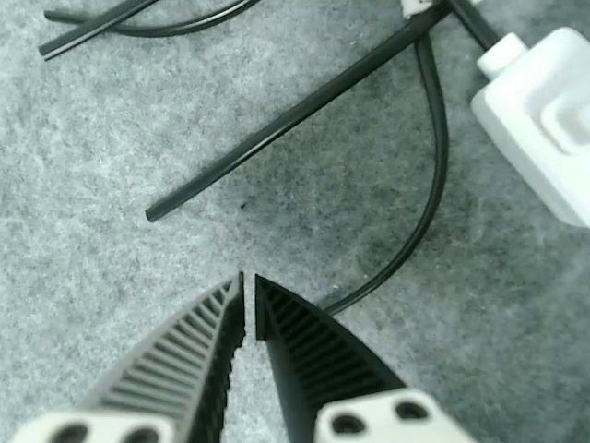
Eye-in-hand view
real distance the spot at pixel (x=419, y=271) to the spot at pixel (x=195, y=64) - 0.107 m
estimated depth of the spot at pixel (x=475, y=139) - 0.132 m
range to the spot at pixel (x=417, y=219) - 0.138 m
